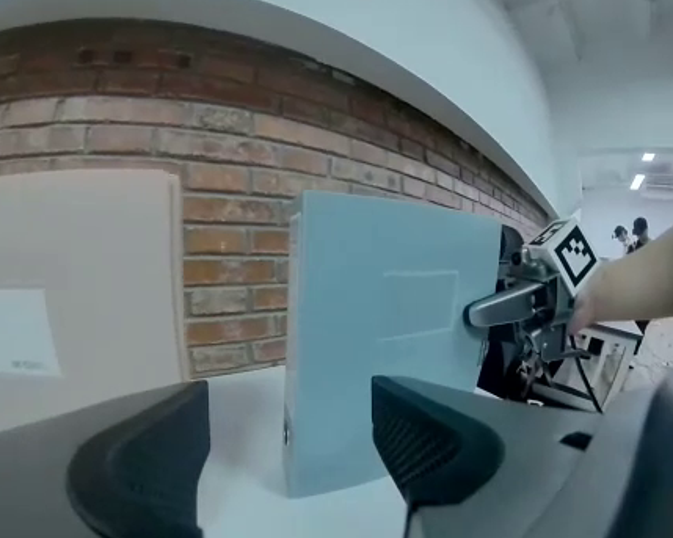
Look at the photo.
<question>the depth at the spot at (178, 433)? Reply in plain English.</question>
<answer>Seen from the camera, the spot at (178, 433) lies at a depth of 53 mm.</answer>
<question>Is it the spot at (427, 192) or the spot at (295, 157) that's farther from the camera? Reply in plain English.</question>
<answer>Of the spot at (427, 192) and the spot at (295, 157), the more distant from the viewpoint is the spot at (427, 192).</answer>
<question>What distance is the spot at (149, 163) from the camera at? Reply in plain English.</question>
<answer>The spot at (149, 163) appears at a camera distance of 302 mm.</answer>
<question>The spot at (187, 439) is how far from the camera? Reply in plain English.</question>
<answer>The picture puts the spot at (187, 439) at a depth of 58 mm.</answer>
